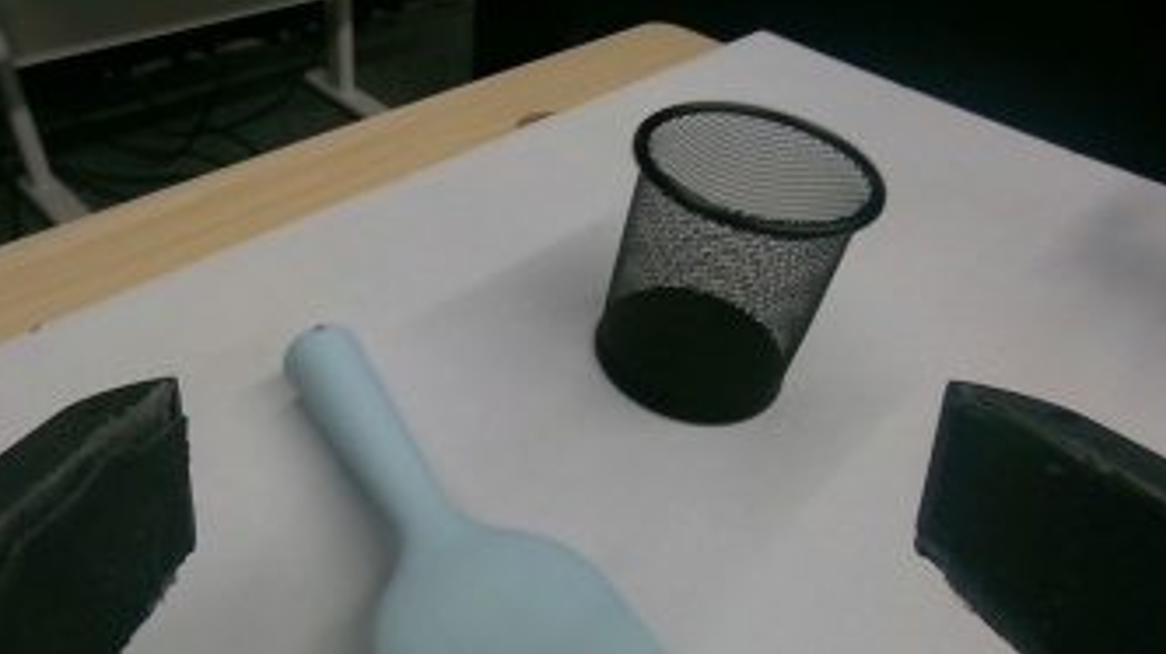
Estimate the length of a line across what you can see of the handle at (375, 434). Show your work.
True size ≈ 2.4 cm
Edge pixels: (341, 455), (401, 419)
Apparent size = √((401 − 341)² + (455 − 419)²) = 70 px
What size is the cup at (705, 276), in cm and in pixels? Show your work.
True size ≈ 12.8 cm
Edge pixels: (642, 403), (786, 116)
Apparent size = √((786 − 642)² + (403 − 116)²) = 321 px
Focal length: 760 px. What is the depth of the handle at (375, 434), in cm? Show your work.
Depth = focal length × true size / apparent size = 760 × 2.4 / 70 = 26.1 cm
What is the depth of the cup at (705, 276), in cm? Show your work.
Depth = focal length × true size / apparent size = 760 × 12.8 / 321 = 30.3 cm
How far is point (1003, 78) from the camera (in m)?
0.718
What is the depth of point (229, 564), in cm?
24.9
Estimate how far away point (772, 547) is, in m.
0.273
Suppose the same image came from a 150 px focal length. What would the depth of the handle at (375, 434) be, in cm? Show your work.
Depth = focal length × true size / apparent size = 150 × 2.4 / 70 = 5.1 cm
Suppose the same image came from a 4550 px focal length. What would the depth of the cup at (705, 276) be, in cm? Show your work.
Depth = focal length × true size / apparent size = 4550 × 12.8 / 321 = 181.4 cm
